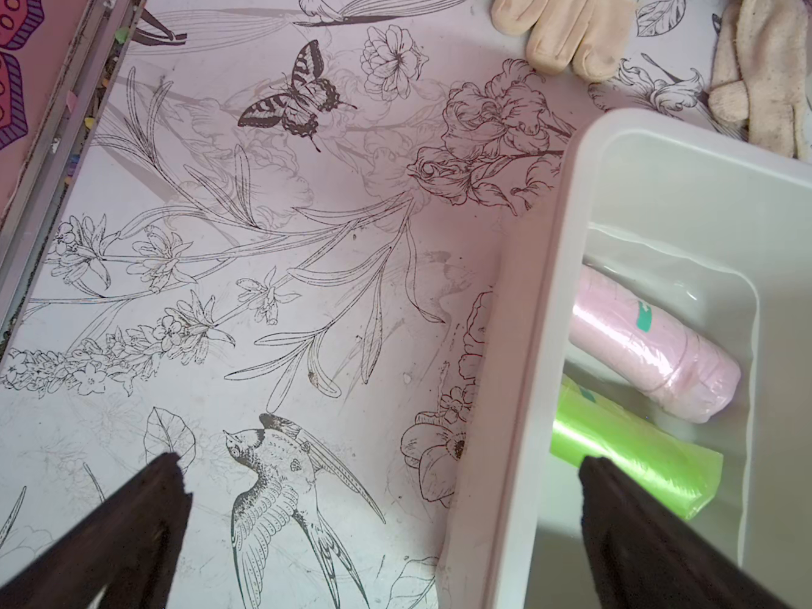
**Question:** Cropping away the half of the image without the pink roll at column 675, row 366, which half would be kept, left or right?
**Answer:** right

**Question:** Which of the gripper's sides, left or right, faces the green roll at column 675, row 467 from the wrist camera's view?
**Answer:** right

